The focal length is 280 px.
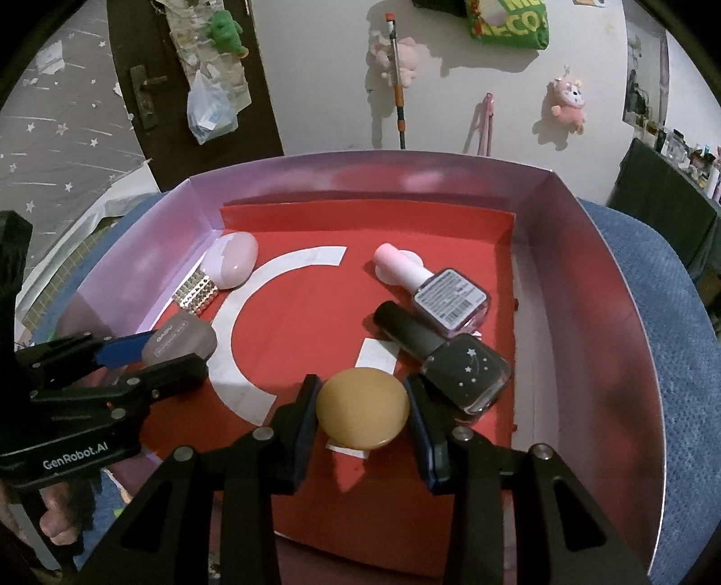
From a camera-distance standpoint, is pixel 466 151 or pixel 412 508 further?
pixel 466 151

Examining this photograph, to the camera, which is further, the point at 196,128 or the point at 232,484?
the point at 196,128

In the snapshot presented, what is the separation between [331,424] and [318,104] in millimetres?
1463

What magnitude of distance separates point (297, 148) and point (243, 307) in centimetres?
147.3

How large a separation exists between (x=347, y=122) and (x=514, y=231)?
130.6 centimetres

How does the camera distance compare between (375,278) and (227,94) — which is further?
(227,94)

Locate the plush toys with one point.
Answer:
(569, 105)

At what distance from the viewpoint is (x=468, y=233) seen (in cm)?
18.3

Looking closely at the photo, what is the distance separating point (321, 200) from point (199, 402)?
0.552 ft

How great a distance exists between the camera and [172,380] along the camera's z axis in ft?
0.38

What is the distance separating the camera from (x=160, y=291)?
0.20 m

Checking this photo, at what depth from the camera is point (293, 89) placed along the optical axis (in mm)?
1018

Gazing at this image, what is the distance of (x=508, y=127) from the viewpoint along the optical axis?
2.953 ft

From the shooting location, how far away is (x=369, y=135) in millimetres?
1156

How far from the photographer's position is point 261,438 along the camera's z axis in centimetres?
7.3

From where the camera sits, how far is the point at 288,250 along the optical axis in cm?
21.3

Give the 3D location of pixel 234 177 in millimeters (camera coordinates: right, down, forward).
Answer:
(-112, -120, 206)

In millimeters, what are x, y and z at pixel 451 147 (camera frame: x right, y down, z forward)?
(424, -773, 1079)
